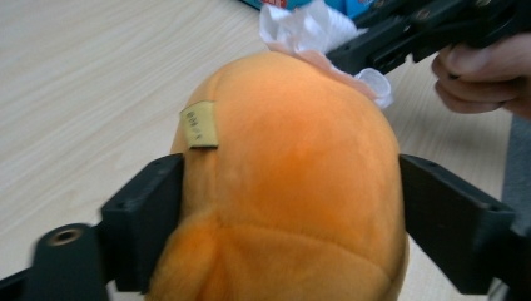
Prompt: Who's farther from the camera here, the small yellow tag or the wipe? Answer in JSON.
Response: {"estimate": "wipe"}

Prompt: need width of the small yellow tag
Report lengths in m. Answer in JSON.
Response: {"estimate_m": 0.010}

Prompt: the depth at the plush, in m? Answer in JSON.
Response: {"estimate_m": 0.069}

